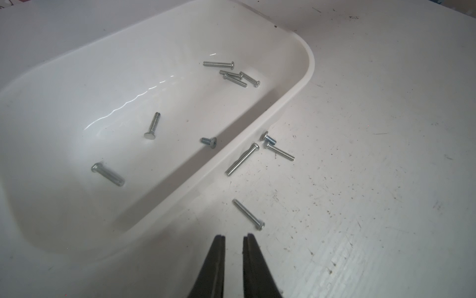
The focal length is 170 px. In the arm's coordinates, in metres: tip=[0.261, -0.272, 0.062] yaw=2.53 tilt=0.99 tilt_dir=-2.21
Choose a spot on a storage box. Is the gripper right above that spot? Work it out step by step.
Storage box: pixel (306, 75)
Going straight down, the gripper lands at: (233, 243)
Gap right in the picture ~ 0.061 m
Gap up in the picture ~ 0.115 m
Picture right, in the arm's axes = (cos(yaw), sin(yaw)) = (cos(2.53), sin(2.53)) = (-0.819, 0.574)
Picture up, in the arm's axes = (-sin(yaw), cos(yaw)) = (-0.574, -0.819)
Move = gap right * picture right + gap up * picture up = 0.061 * (-0.819, 0.574) + 0.115 * (-0.574, -0.819) = (-0.116, -0.059) m
Target = tip + move = (0.261, -0.272) + (-0.116, -0.059) = (0.145, -0.331) m
Length of the move = sqrt((-0.116)**2 + (-0.059)**2) = 0.130 m
Lined up (within 0.02 m)? 0.130 >= 0.02, so no
